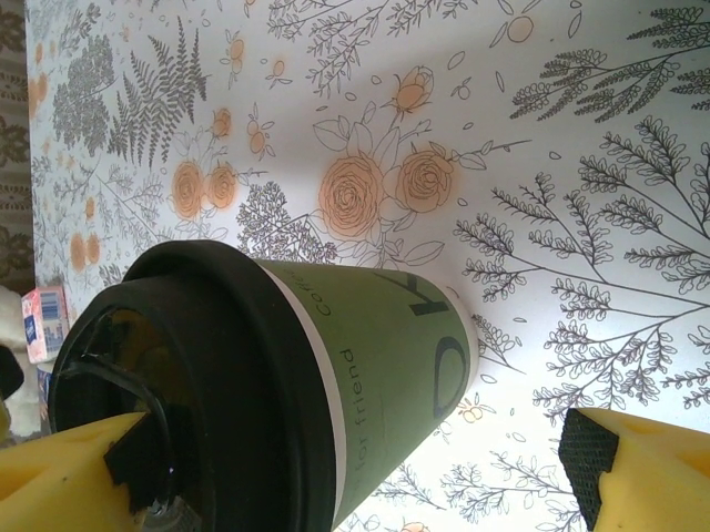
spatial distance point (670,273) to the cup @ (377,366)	0.097 m
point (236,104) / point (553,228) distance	0.199 m
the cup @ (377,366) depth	0.111 m
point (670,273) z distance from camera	0.132 m
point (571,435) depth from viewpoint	0.091 m
